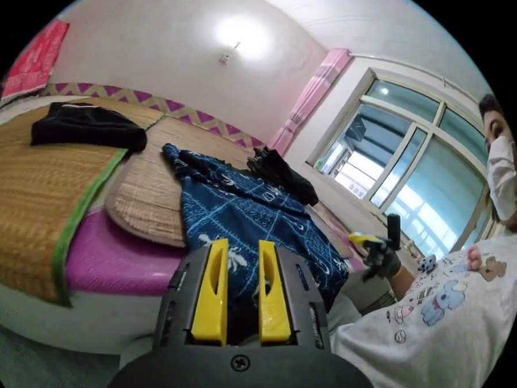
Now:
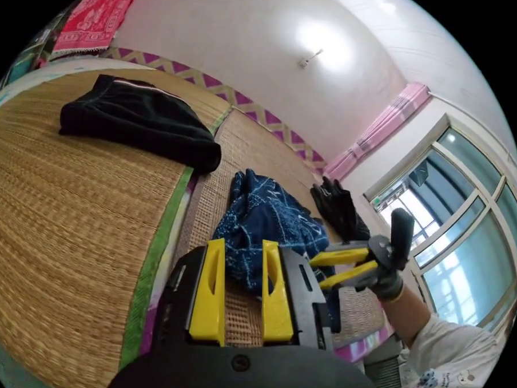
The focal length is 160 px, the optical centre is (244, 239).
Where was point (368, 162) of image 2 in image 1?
[303, 132]
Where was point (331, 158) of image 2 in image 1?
[269, 139]
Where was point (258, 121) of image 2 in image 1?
[192, 122]
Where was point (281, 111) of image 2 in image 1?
[212, 108]
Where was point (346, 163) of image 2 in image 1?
[284, 140]
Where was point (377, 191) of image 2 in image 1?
[318, 155]
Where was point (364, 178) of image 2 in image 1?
[303, 148]
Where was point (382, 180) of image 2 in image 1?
[320, 144]
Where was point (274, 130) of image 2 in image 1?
[210, 127]
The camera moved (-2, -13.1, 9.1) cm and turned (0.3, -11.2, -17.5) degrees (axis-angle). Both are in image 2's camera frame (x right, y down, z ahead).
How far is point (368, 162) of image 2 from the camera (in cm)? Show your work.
In image 1: (303, 132)
Lens distortion: too large to triangulate
Depth by eye ≈ 166.4 cm
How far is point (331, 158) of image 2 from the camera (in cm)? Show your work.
In image 1: (269, 139)
Lens distortion: too large to triangulate
Depth by eye ≈ 208.9 cm
